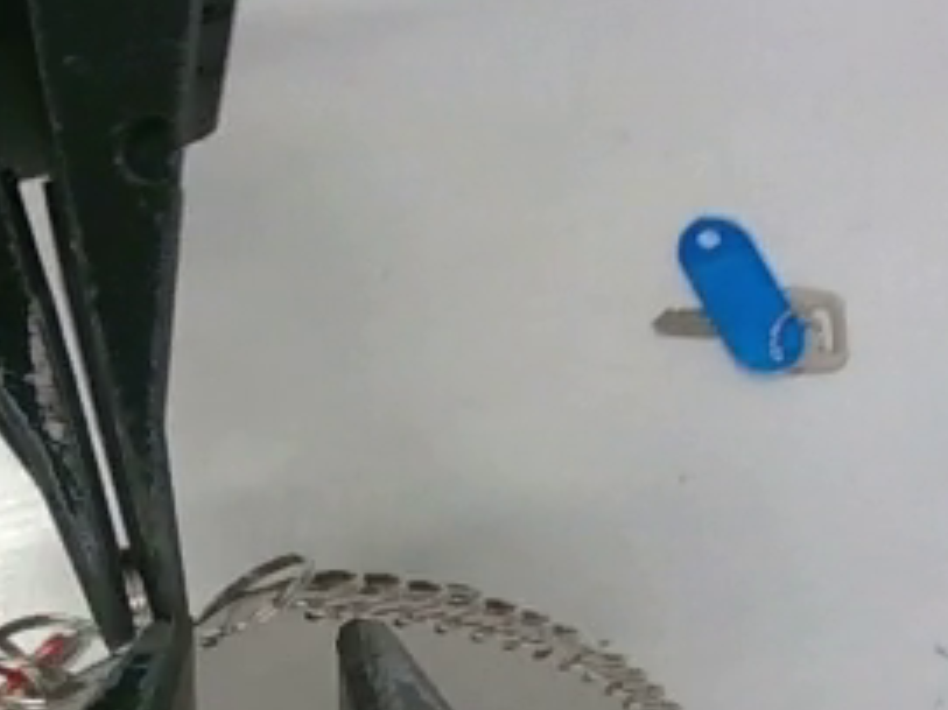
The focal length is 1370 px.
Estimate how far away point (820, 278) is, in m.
0.379
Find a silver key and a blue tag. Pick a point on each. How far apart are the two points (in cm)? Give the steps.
Silver key: pixel (820, 309), depth ~ 37.6 cm
Blue tag: pixel (743, 295), depth ~ 37.1 cm
Offset in the image plane ~ 2.3 cm
Depth offset = 37.6 - 37.1 = 0.5 cm
Distance = sqrt(offset in the image plane**2 + depth offset**2) = sqrt(2.3**2 + 0.5**2) = 2.4 cm
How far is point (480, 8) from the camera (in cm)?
39.9
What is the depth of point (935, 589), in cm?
35.5
